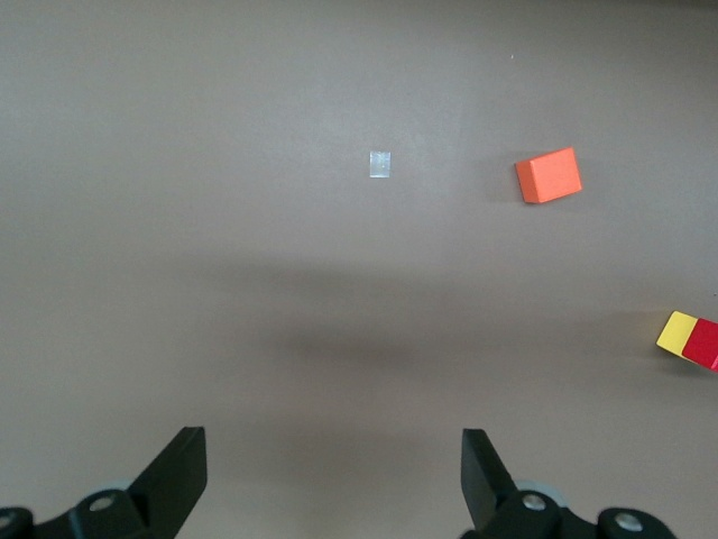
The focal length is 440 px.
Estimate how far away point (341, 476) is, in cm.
59.4
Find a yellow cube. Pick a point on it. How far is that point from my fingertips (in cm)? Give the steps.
Where the fingertips would meet: at (335, 438), depth ≈ 16.4 cm
Yellow cube: at (675, 331), depth ≈ 53.8 cm
Forward = object depth - fingertip depth = 53.8 - 16.4 = 37.4 cm
Right of the fingertips ≈ 40.2 cm
Down from the fingertips ≈ 0.9 cm
Straight-line distance = √(forward² + right² + down²) = √(37.4² + 40.2² + 0.9²) = 54.9 cm
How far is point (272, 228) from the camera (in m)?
0.536
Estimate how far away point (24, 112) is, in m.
0.513
